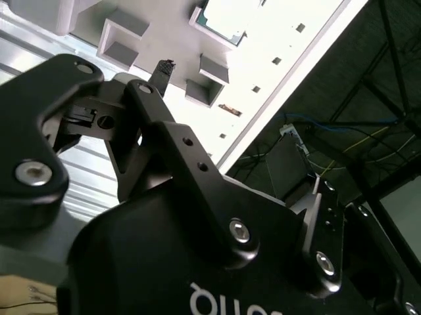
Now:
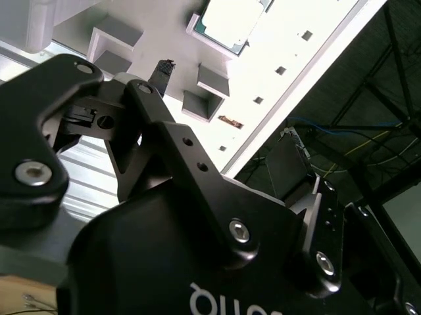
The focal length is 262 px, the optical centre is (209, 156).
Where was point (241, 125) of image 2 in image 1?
[240, 113]
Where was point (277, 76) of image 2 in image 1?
[273, 66]
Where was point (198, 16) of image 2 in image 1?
[200, 9]
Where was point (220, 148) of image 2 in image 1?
[220, 136]
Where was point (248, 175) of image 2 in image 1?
[248, 172]
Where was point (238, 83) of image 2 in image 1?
[237, 73]
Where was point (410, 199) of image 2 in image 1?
[406, 194]
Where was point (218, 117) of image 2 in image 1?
[218, 106]
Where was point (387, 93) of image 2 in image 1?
[384, 90]
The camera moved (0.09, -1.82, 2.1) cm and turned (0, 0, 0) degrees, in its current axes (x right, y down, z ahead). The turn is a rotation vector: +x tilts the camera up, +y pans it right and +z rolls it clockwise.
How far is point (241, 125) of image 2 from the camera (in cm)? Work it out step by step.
Same point in image 1: (240, 113)
Lens distortion: small
Corrected for the turn = (240, 113) rotated by (0, 0, 0) degrees = (240, 113)
Shift in y = 113 - 125 = -12 px
Pixels from centre = 113 - 156 = -43 px
Depth = (focal length * move down - pixels from centre * move ahead) / shift = (262 * (-1.82) - (-43) * 2.1) / (-12) = (-476.84 - (-90.3)) / (-12) = -386.54 / (-12) = 32.2 cm
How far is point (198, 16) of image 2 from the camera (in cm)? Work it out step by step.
Same point in image 1: (200, 9)
Lens distortion: small
Corrected for the turn = (200, 9) rotated by (0, 0, 0) degrees = (200, 9)
Shift in y = 9 - 16 = -7 px, too small to triangulate
Depth by eye: about 22.2 cm
